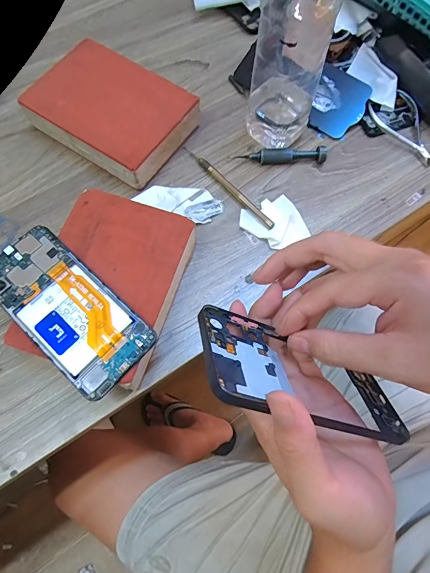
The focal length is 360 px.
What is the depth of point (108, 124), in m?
0.383
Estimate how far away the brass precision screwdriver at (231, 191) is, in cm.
39.4
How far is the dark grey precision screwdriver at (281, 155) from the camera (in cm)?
40.1
